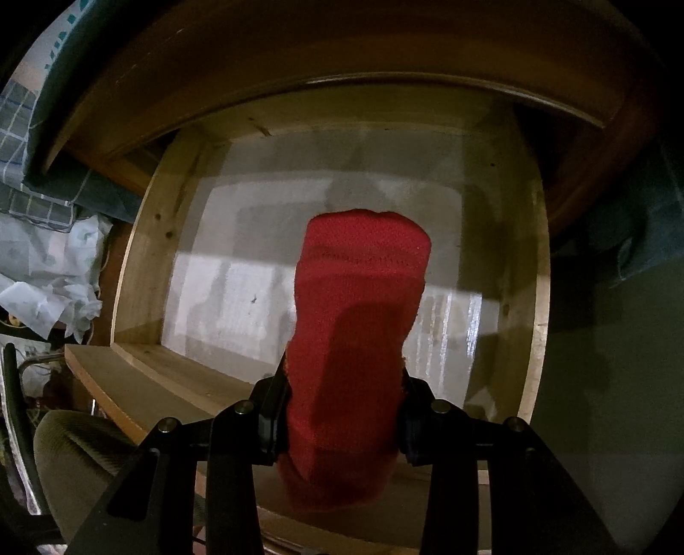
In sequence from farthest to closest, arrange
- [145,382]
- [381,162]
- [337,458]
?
[381,162]
[145,382]
[337,458]

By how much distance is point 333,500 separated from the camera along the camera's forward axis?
73 mm

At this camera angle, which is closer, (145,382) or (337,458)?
(337,458)

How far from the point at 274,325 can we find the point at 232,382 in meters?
0.066

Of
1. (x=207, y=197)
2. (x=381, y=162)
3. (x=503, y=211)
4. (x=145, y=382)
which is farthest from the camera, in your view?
(x=207, y=197)

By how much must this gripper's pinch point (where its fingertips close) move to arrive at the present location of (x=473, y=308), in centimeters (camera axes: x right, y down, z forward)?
(10.1, -2.1, 5.6)

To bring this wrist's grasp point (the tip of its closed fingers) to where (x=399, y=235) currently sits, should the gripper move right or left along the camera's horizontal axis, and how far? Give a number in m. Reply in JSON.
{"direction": "right", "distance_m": 0.021}

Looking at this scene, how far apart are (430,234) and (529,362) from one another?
0.422ft

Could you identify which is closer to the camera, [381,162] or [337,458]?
[337,458]

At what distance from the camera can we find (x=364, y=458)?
7.3 cm

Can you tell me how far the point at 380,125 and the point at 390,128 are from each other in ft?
0.036

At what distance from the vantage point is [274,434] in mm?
71

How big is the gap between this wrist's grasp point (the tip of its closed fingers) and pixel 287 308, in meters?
0.107

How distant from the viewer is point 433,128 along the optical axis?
21.7 cm

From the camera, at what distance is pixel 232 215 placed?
25.8 centimetres

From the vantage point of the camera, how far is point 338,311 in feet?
0.289

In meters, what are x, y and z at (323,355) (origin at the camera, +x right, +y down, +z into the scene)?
(-0.006, 0.022, 0.084)

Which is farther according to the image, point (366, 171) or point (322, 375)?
point (366, 171)

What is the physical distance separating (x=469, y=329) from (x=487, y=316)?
1.8 centimetres

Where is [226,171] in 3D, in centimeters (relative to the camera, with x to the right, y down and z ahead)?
(-13.9, -14.2, 27.4)

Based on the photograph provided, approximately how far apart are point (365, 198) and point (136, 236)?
0.785ft

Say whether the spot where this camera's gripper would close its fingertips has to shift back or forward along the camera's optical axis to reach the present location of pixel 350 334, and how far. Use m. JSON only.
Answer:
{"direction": "back", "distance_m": 0.044}

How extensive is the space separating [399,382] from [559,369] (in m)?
0.280

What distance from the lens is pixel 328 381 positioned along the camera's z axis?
0.081 metres

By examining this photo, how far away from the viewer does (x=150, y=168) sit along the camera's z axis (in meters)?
0.221

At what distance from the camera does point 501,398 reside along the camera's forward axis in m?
0.138

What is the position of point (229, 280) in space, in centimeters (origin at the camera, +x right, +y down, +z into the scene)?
(-11.1, -0.9, 24.4)
